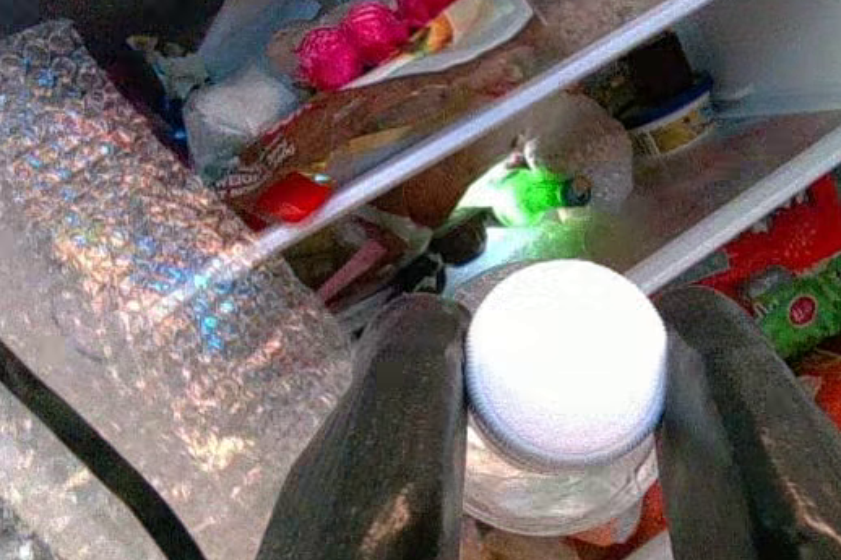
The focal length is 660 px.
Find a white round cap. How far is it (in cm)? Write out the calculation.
Location: (565, 340)
Opposite edges: (566, 260), (566, 466)
Span in pixels = 466 - 260 = 206 px
Actual span ≈ 2.8 cm
Distance from the camera = focal length · actual span / span in pixels = 660 · 2.8 / 206 = 9.0 cm
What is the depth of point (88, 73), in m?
0.310
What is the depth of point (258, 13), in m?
0.507
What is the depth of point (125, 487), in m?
0.239
